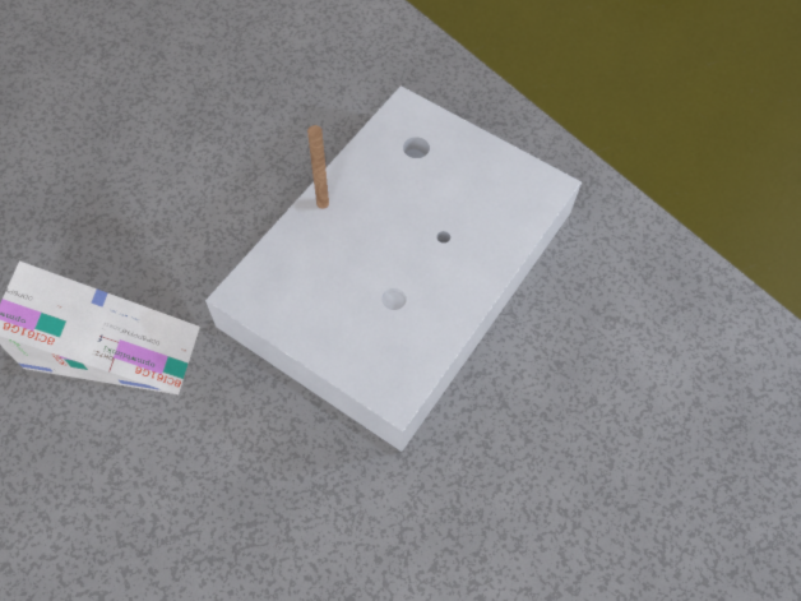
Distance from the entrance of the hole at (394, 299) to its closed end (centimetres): 0.3
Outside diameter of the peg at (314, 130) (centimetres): 0.8
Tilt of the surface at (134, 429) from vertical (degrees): 90
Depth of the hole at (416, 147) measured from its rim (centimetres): 1.2
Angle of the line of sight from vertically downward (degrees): 28
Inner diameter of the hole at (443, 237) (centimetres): 0.8
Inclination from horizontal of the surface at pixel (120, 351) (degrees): 28
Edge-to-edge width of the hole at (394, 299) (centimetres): 1.4
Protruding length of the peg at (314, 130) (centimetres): 6.6
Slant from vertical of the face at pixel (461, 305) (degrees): 90
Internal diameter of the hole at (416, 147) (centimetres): 1.7
